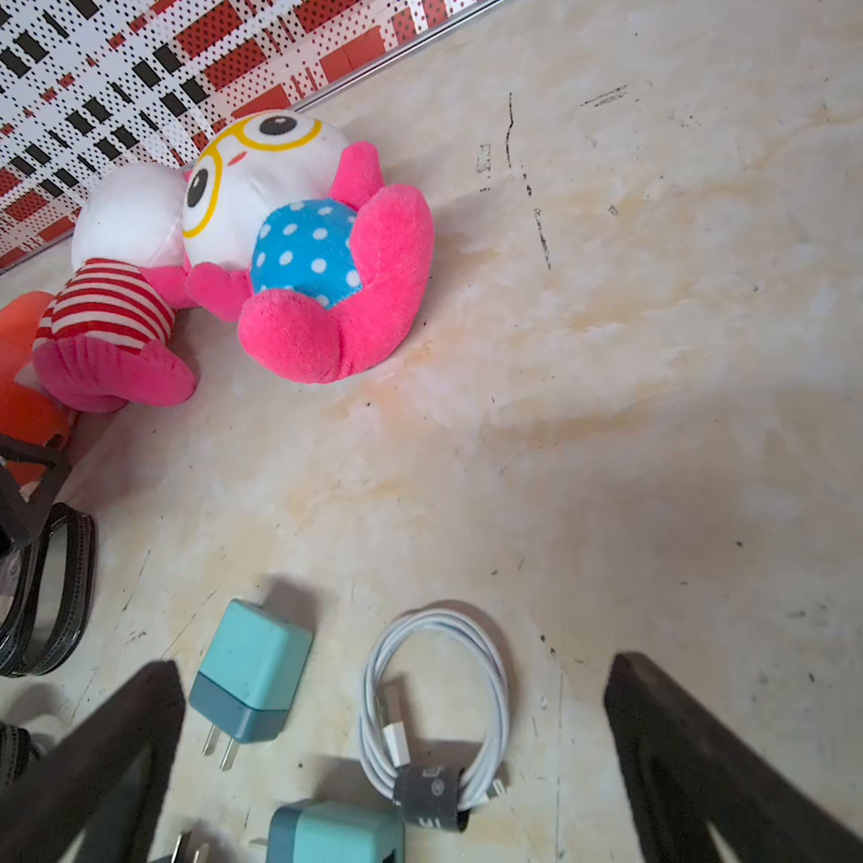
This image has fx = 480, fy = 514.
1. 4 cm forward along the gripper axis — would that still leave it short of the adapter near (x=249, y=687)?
Yes
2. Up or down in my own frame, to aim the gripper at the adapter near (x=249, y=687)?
Go down.
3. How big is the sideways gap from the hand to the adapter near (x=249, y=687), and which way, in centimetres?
6.2 cm left, approximately.
